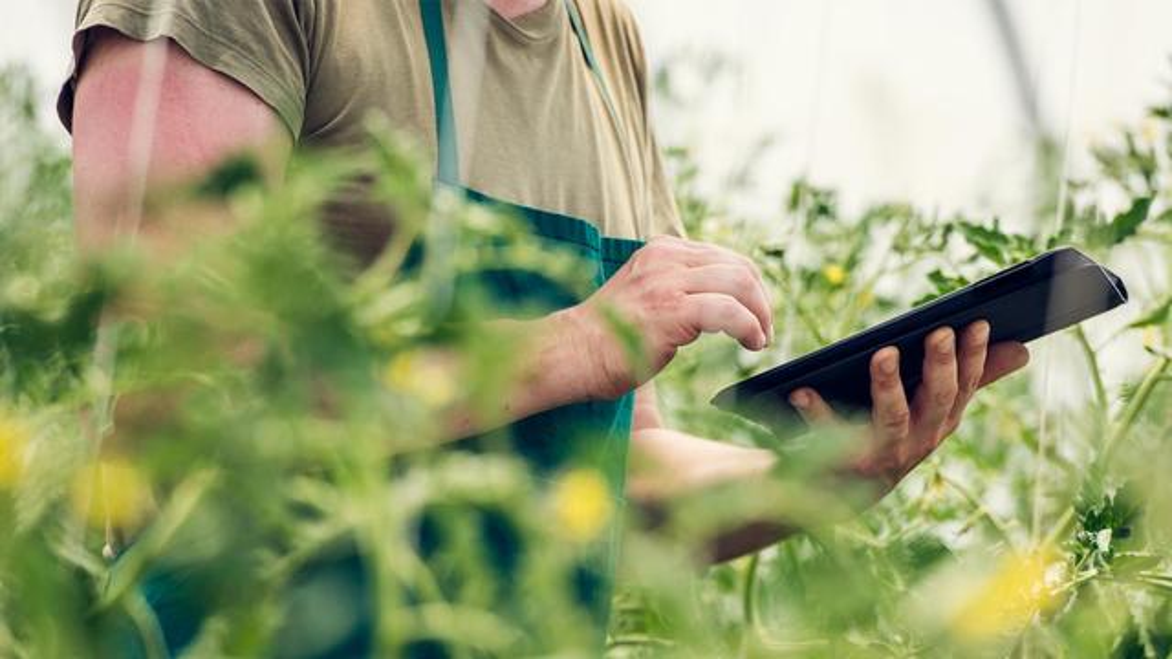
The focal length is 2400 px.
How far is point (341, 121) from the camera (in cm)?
133.7
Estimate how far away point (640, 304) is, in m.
1.259
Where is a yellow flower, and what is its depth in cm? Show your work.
Pixel: (1008, 597)
Opposite edges: (960, 636), (1053, 557)
Span in the image = √((1053 − 960)² + (636 − 557)²) = 122 px
Physical span ≈ 4.5 cm
Distance = focal length × physical span / span in the image = 2400 × 4.5 / 122 = 88.5 cm
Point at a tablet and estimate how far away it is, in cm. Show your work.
Pixel: (987, 299)
Opposite edges: (716, 405), (1112, 273)
Span in the image = √((1112 − 716)² + (405 − 273)²) = 417 px
Physical span ≈ 22.5 cm
Distance = focal length × physical span / span in the image = 2400 × 22.5 / 417 = 129.5 cm
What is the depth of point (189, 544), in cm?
73.5
